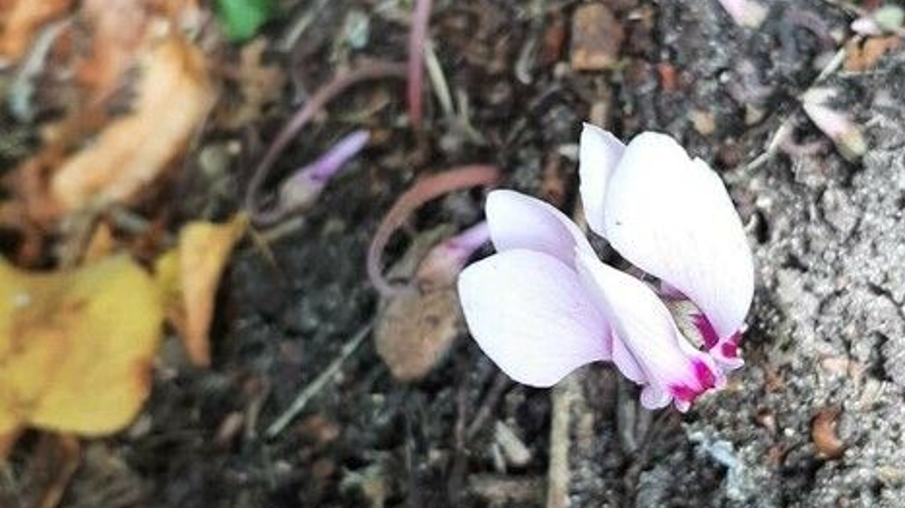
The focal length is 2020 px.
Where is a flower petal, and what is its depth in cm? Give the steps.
Location: (681, 227)
Endpoints: (626, 148), (743, 320)
Size in the image = √((743 - 626)² + (320 - 148)²) = 208 px
Actual size ≈ 1.8 cm
Depth = focal length · actual size / size in the image = 2020 · 1.8 / 208 = 17.5 cm
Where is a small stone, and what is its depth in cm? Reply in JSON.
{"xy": [595, 37], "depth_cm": 21.5}
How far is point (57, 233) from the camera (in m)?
0.25
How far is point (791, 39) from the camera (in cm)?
20.9
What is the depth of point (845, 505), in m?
0.19
